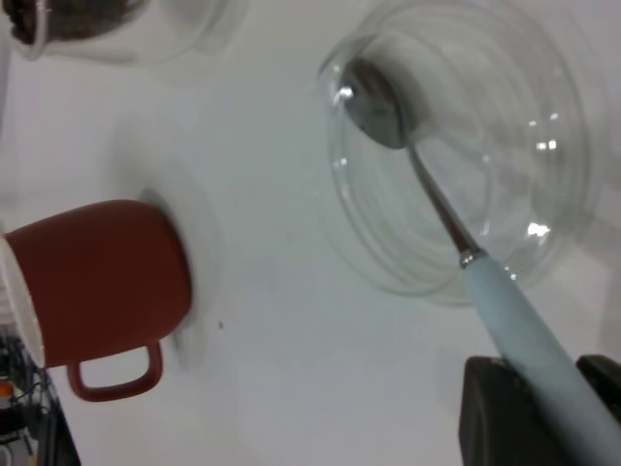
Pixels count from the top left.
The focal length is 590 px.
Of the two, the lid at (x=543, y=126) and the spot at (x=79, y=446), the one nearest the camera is the lid at (x=543, y=126).
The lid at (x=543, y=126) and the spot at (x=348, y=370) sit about 13.5 centimeters from each other.
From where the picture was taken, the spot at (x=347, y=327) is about 24.0 centimeters away.
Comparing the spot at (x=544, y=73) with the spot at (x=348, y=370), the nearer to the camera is the spot at (x=544, y=73).
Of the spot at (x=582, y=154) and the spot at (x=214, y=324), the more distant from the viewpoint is the spot at (x=214, y=324).
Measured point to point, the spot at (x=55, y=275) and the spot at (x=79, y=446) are 62.2 centimeters apart.
